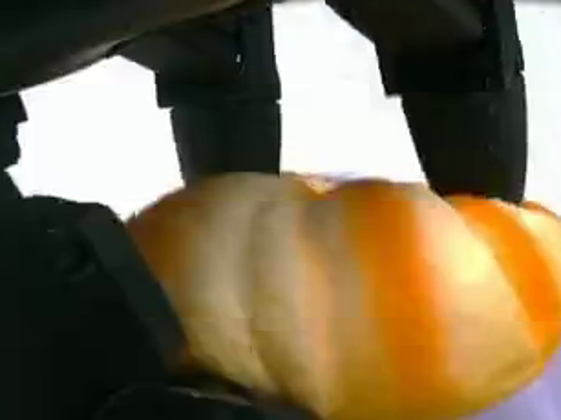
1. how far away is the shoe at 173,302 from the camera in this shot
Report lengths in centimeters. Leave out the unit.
Not found.
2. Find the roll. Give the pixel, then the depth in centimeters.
364,296, 10.5 centimeters
